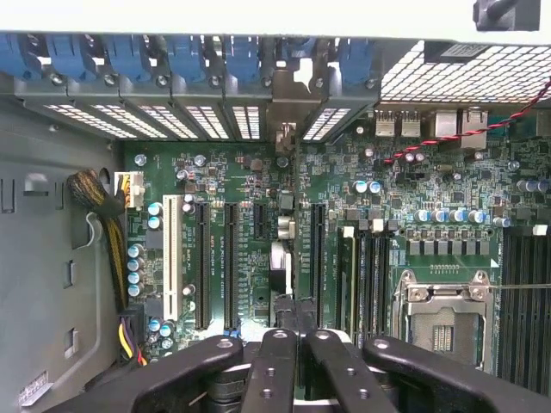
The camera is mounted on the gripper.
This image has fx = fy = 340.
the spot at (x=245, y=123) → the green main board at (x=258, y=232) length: 8.6 cm
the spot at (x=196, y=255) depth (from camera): 24.0 cm
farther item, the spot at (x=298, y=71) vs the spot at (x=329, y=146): the spot at (x=329, y=146)
